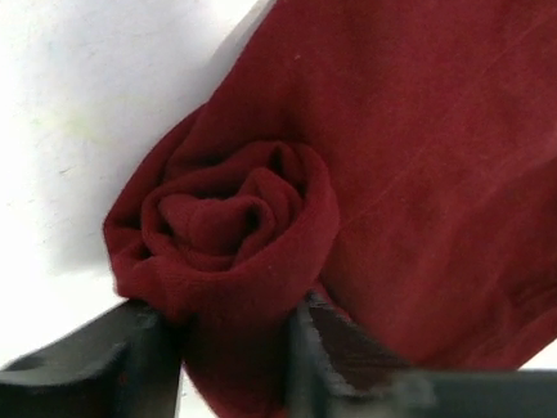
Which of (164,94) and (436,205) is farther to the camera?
(436,205)

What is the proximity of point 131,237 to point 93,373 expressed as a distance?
0.222 ft

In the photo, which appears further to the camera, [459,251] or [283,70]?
[459,251]

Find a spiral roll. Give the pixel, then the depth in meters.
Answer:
(237, 216), 0.121 meters

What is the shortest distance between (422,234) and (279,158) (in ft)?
0.246

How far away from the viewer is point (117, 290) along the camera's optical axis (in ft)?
0.398

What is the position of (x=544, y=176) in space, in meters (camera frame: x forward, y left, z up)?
(0.212, -0.110, 0.013)

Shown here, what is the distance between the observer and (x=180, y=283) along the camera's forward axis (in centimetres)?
11.0

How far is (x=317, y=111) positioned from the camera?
0.457 feet

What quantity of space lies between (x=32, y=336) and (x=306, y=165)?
0.098m

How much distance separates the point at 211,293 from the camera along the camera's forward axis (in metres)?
0.110

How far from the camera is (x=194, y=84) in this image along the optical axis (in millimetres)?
136

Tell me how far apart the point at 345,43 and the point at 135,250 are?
7.8 centimetres

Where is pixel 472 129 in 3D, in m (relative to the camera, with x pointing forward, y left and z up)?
(0.167, -0.063, 0.026)

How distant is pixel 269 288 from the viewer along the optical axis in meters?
0.113

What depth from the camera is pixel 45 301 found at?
5.76 inches

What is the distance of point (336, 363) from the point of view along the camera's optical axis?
0.253ft
